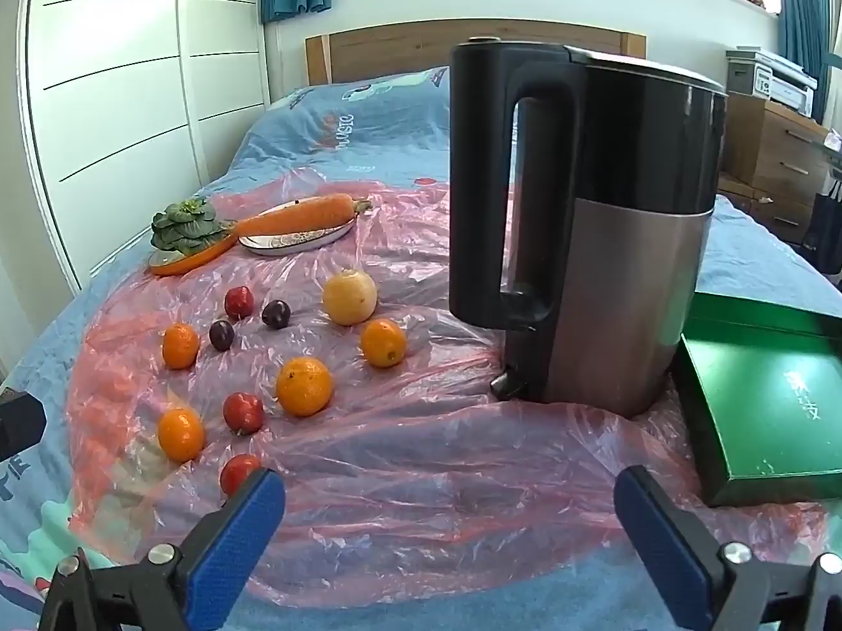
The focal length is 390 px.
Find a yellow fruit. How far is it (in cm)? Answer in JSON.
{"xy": [349, 294], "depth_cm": 34.1}
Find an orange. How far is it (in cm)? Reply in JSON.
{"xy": [302, 383], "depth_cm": 27.1}
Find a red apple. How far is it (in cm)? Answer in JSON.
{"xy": [242, 409], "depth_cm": 26.1}
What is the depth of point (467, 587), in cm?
17.6
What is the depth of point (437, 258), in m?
0.416
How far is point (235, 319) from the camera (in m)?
0.377
